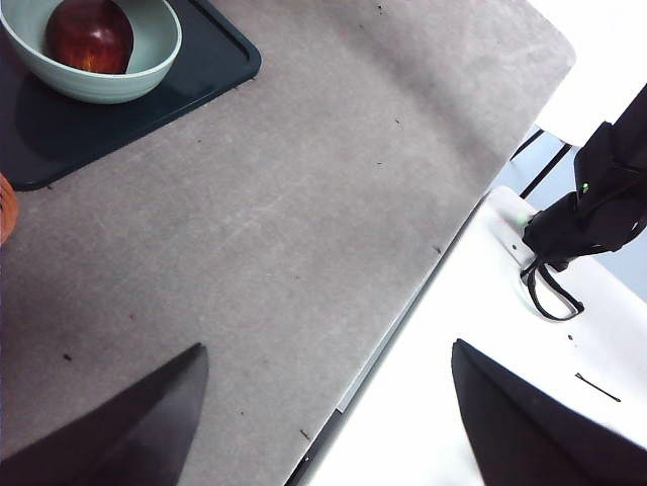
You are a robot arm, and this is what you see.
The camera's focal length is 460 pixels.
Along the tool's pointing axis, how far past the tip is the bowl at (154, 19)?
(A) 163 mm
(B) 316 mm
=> (B) 316 mm
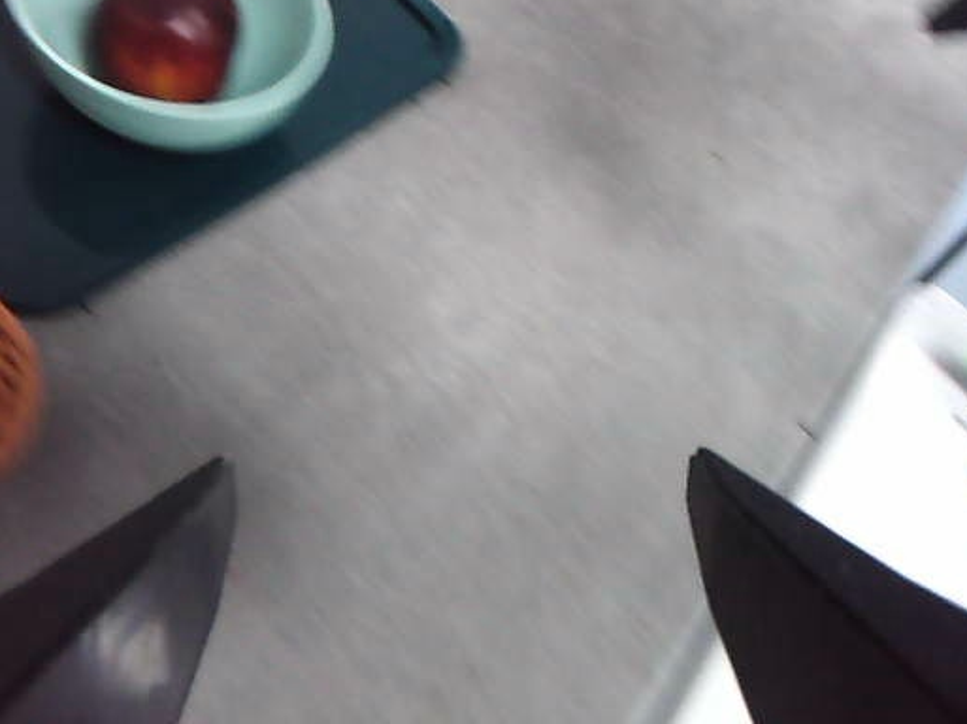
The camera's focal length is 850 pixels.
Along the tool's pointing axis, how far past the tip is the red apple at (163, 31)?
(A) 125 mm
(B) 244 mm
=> (B) 244 mm
